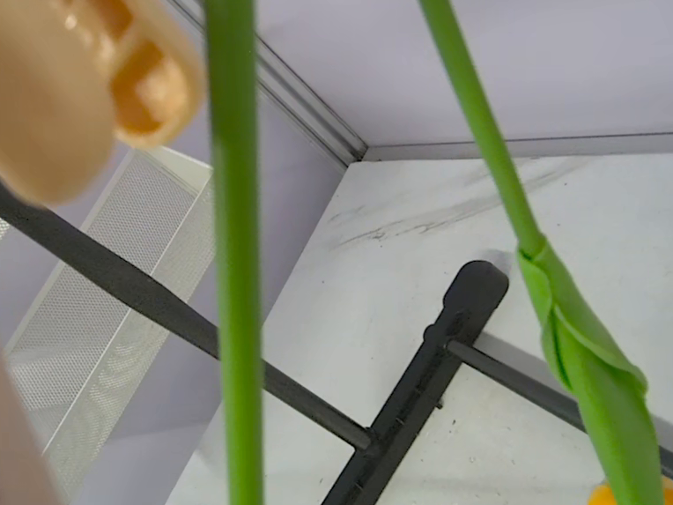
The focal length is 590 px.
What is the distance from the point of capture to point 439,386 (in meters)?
0.46

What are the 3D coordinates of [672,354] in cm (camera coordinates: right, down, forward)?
(18.8, 5.4, 37.7)

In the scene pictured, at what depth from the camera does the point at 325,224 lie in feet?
2.31

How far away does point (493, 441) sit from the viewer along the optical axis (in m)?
0.42

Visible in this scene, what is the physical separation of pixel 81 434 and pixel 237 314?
0.48 meters

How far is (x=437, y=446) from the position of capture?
447mm

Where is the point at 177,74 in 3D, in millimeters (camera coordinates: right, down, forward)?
(-17, -17, 59)

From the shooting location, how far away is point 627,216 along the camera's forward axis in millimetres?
443

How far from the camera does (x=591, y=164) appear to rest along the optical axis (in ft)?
1.60

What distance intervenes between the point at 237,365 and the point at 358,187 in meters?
0.64

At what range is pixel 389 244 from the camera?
60.3 centimetres

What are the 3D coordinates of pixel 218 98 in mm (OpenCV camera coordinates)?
(-11, -13, 52)

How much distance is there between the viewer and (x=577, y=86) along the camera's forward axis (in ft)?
1.58

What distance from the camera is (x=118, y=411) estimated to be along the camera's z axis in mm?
506
